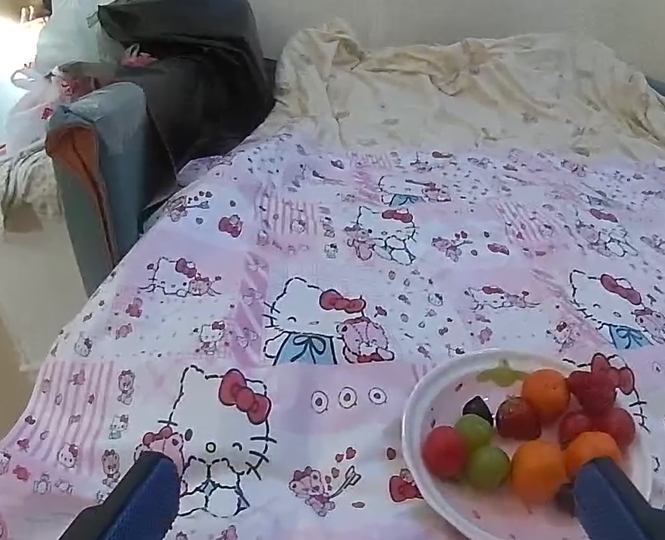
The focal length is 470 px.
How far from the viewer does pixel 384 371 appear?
36.9 cm

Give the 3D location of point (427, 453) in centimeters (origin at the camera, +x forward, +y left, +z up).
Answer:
(29.5, -6.3, -12.3)

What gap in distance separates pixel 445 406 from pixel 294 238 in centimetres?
27.6

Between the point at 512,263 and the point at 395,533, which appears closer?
the point at 395,533

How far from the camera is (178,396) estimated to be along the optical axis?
33.1 cm

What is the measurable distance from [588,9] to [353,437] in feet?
6.015

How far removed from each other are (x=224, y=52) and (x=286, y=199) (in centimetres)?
66.0

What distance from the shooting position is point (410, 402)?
33.1cm

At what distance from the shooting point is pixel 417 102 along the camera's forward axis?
122.5 cm

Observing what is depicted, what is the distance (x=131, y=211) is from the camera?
0.538 m

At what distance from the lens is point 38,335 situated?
2.698 ft

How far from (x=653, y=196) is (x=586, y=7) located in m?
1.153

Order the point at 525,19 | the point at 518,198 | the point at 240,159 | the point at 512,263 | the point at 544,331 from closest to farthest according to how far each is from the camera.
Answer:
1. the point at 544,331
2. the point at 512,263
3. the point at 240,159
4. the point at 518,198
5. the point at 525,19

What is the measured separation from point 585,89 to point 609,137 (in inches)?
12.82

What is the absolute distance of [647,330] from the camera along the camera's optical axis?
408mm

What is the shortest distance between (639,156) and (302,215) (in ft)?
2.932

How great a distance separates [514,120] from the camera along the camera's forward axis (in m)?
1.166

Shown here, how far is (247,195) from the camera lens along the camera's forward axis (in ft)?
1.860

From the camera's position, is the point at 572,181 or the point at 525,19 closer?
the point at 572,181

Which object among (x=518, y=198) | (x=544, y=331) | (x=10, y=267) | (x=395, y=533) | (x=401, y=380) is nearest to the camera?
(x=395, y=533)

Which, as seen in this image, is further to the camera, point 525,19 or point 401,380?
point 525,19

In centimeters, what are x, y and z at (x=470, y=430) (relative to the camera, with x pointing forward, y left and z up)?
(30.7, -9.7, -11.2)

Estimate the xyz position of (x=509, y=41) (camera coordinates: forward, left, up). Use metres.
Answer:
(1.380, -0.577, 0.797)
